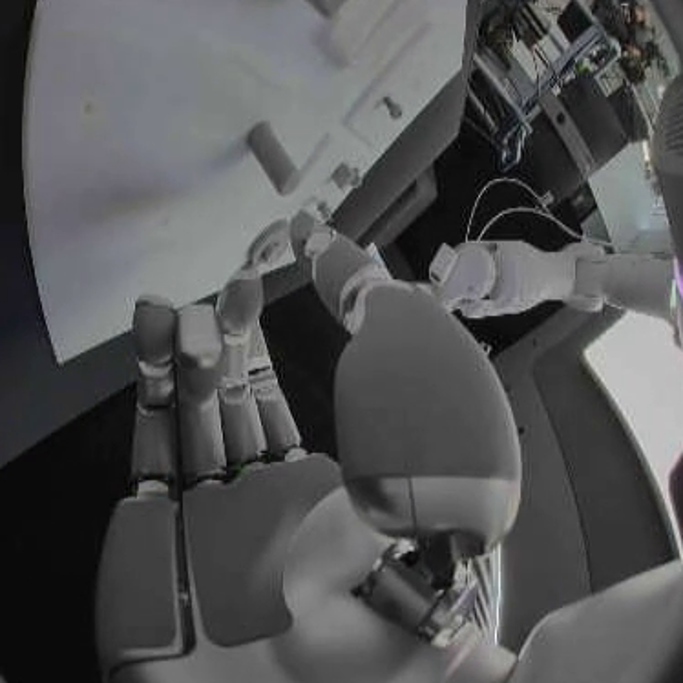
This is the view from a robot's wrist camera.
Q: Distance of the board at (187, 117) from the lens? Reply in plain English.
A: The distance from the camera to the board at (187, 117) is 8 cm.
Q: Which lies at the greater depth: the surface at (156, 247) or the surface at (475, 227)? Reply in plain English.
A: Of the surface at (156, 247) and the surface at (475, 227), the one farther from the camera is the surface at (475, 227).
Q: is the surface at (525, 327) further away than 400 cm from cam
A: No
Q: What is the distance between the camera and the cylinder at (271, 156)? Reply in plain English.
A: In this image, the depth of the cylinder at (271, 156) is roughly 12 cm.
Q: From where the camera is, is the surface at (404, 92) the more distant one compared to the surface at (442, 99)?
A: No
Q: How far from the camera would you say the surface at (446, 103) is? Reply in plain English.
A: From the viewpoint of this photo, the surface at (446, 103) is 32 cm away.
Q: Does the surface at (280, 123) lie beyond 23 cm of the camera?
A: No
